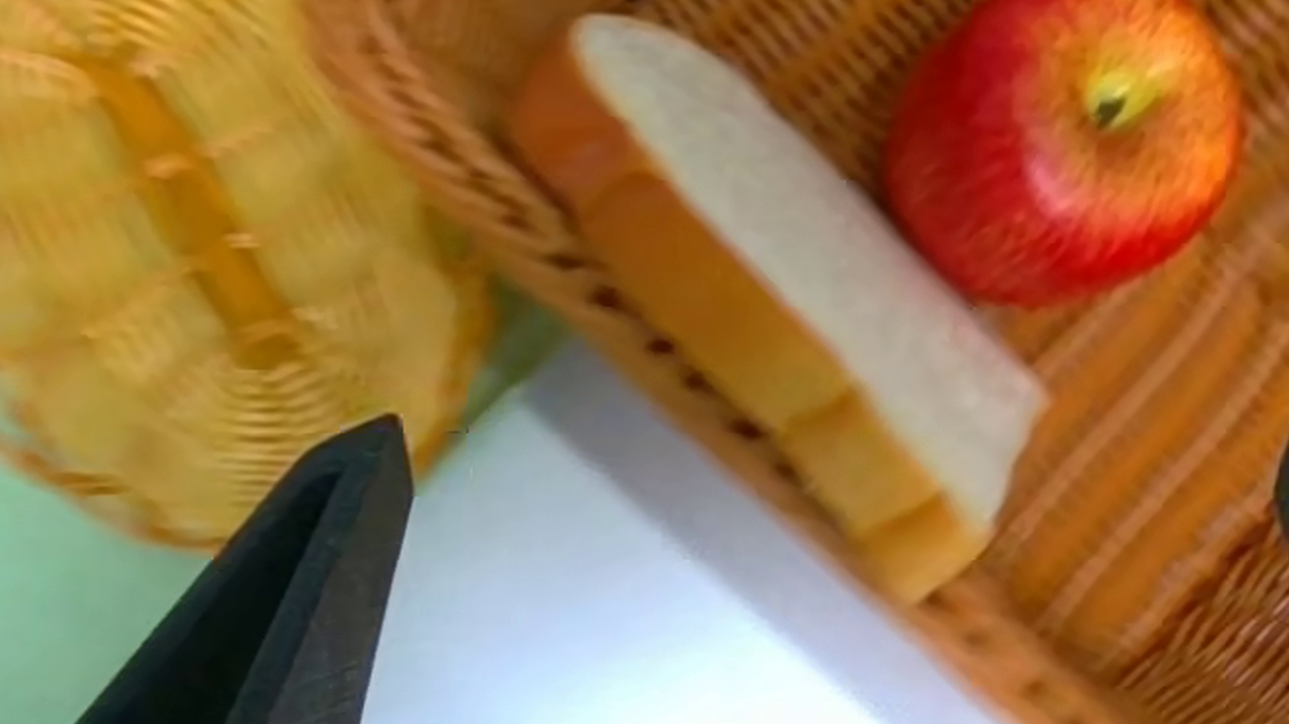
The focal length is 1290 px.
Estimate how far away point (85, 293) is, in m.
0.293
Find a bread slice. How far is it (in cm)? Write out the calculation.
Position in the image: (760, 262)
Endpoints: (563, 33), (994, 524)
Apparent span = sqrt((994 - 563)**2 + (524 - 33)**2) = 653 px
Actual span ~ 12.5 cm
Distance = focal length * actual span / apparent span = 1290 * 12.5 / 653 = 24.7 cm
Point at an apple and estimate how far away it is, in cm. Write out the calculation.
Position in the image: (1066, 133)
Endpoints: (935, 269), (1195, 9)
Apparent span = sqrt((1195 - 935)**2 + (269 - 9)**2) = 368 px
Actual span ~ 8.1 cm
Distance = focal length * actual span / apparent span = 1290 * 8.1 / 368 = 28.4 cm
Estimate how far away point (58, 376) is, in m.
0.275
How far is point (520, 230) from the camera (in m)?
0.250
